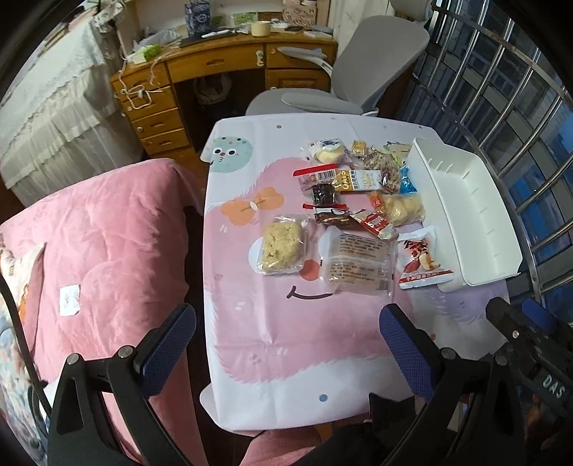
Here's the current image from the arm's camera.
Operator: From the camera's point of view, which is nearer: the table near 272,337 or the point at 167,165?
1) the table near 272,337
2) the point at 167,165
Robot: 1
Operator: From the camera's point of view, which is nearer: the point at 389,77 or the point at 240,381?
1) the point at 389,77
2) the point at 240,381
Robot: 2
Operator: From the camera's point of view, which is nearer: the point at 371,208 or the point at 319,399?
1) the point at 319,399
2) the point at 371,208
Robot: 1
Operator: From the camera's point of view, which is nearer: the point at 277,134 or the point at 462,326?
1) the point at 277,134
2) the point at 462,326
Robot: 2
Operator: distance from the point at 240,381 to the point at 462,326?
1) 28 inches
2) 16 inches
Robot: 2
